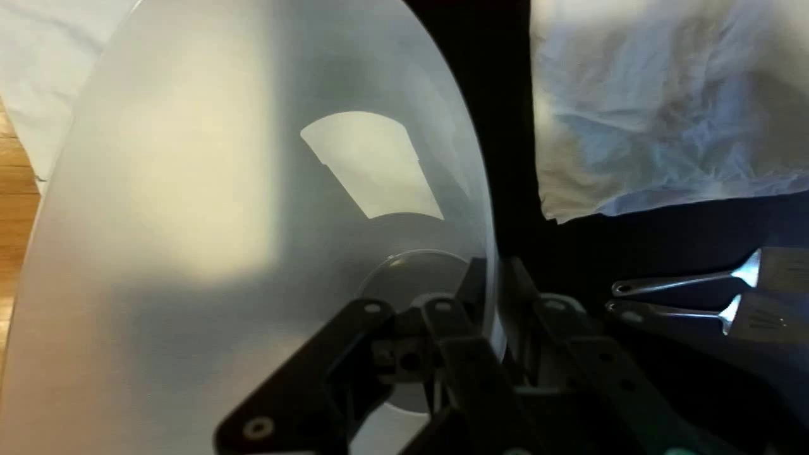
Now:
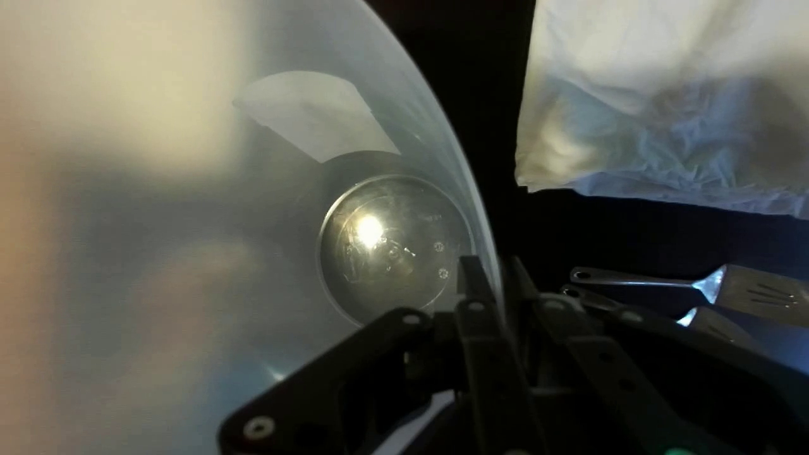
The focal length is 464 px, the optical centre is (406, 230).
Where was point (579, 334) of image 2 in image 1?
on the gripper
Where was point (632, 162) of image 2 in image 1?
[653, 178]
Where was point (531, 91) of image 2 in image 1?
[543, 132]
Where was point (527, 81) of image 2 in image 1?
[537, 125]
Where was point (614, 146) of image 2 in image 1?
[633, 167]
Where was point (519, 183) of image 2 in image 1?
[547, 217]
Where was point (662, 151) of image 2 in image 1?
[678, 160]
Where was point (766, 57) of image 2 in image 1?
[758, 51]
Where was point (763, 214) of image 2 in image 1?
[787, 194]
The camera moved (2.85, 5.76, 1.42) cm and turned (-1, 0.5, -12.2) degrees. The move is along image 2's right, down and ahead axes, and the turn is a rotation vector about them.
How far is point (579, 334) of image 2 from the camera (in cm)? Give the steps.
Match in image 1: it moves with the camera, so can't triangulate
Estimated depth: about 11.2 cm
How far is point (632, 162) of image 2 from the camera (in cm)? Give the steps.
Match in image 1: (653, 178)
Lens distortion: small
Corrected for the turn = (653, 178) rotated by (1, -0.5, 12.2) degrees = (654, 223)
Disparity in y = 223 - 162 = 61 px
Pixels from centre = 223 - 230 = -7 px
Depth = (focal length * move down - pixels from centre * move ahead) / disparity = (464 * 5.76 - (-7) * 1.42) / 61 = (2672.64 - (-9.94)) / 61 = 2682.58 / 61 = 44.0 cm
